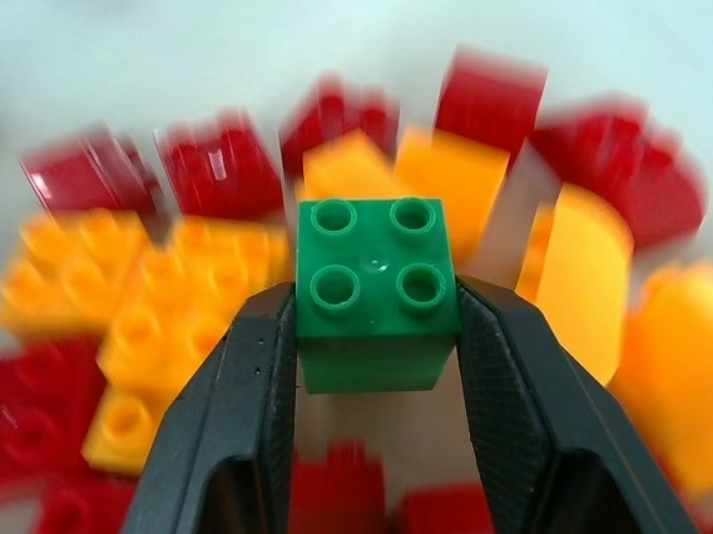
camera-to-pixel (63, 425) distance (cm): 9.8
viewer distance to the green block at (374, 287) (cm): 9.1
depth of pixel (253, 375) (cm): 6.6
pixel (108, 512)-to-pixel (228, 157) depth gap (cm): 5.1
